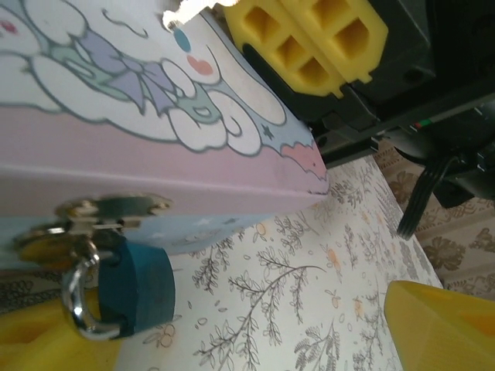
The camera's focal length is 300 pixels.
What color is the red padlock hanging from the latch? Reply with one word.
Blue

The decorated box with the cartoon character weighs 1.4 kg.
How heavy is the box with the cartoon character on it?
The decorated box weighs 1.4 kg.

How far must the end effector travel sideways and vertically to aim directly at the clasp @ 104,209?
0.030 metres left; 0.042 metres up

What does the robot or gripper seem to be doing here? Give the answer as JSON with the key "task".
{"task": "working with a locked, cartoon-decorated box on a table"}

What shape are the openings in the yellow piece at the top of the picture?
The openings look roughly square or rectangular.

